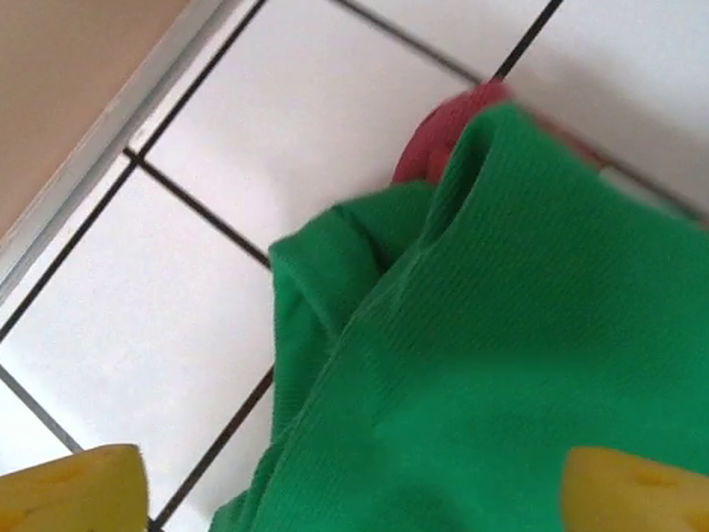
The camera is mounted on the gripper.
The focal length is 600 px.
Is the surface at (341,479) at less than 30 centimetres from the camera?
Yes.
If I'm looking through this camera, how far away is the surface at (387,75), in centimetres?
22.7 centimetres.
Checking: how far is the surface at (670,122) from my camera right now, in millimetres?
205 millimetres.
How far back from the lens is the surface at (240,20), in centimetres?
24.2 centimetres.
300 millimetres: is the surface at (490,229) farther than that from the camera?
No.
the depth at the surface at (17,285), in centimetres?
24.0 centimetres.
